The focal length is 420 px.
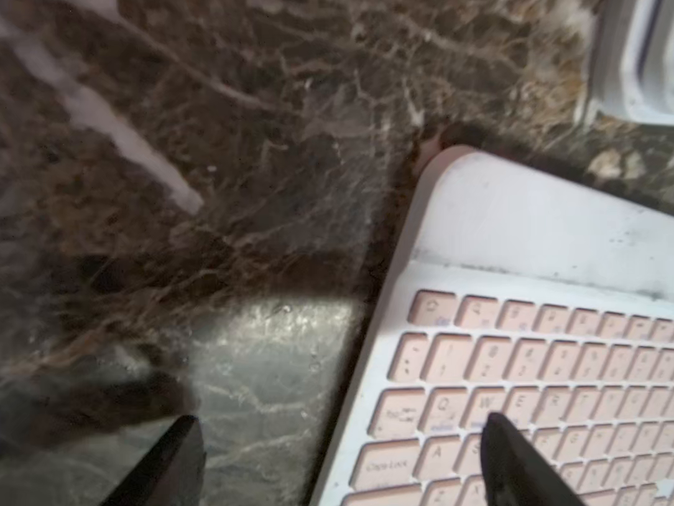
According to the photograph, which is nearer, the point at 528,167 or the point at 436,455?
the point at 528,167

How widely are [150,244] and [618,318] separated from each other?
0.159 m

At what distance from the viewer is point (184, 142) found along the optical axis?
3.37 inches

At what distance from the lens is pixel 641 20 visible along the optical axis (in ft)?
0.333

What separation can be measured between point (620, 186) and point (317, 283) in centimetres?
11.0

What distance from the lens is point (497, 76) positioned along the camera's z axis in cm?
10.7

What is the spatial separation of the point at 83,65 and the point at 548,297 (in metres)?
0.139

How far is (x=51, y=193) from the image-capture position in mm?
81

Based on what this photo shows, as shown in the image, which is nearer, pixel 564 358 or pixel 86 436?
pixel 86 436

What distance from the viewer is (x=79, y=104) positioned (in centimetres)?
7.6

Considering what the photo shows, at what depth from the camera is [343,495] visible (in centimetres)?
13.7

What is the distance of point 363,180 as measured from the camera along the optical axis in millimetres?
104

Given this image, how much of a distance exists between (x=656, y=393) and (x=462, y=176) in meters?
0.150

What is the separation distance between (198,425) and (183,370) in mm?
14

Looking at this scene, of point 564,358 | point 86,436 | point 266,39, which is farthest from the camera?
point 564,358

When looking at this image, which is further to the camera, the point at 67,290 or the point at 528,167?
the point at 528,167

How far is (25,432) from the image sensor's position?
0.098 metres

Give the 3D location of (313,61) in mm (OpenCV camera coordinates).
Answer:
(-5, -40, 88)

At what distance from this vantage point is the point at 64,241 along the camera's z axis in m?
0.085

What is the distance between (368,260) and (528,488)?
57mm

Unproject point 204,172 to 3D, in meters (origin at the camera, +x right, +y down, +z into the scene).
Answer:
(-0.029, -0.017, 0.089)

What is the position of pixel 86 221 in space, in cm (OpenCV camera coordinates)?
(-5.1, -0.6, 8.5)

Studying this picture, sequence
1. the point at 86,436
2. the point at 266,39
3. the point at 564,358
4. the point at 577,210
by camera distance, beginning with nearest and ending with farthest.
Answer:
the point at 266,39 → the point at 86,436 → the point at 577,210 → the point at 564,358
